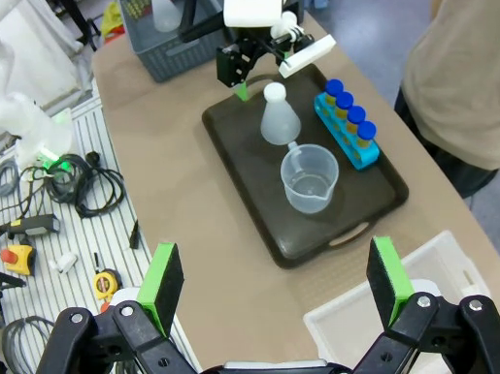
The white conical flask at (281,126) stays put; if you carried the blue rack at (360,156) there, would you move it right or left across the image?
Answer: Left
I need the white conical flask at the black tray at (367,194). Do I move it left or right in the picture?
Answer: Right
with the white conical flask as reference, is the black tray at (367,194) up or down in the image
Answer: Down
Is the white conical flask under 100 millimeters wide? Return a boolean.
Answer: True
